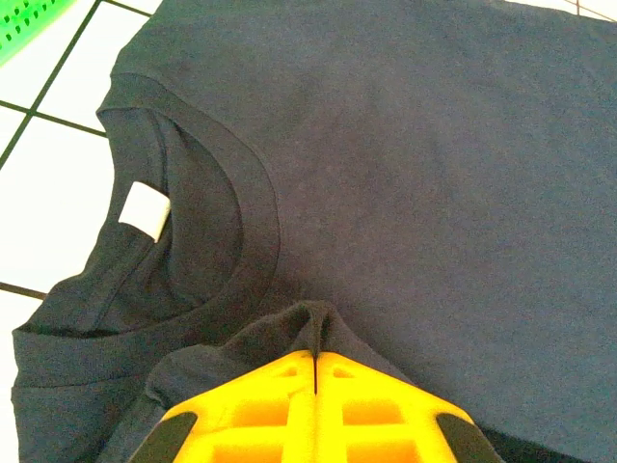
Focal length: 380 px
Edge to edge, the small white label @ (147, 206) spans 0.9 inches.
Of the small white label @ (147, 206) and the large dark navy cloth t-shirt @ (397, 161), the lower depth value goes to the small white label.
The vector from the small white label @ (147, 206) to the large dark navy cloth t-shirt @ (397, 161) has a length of 6.7 inches.
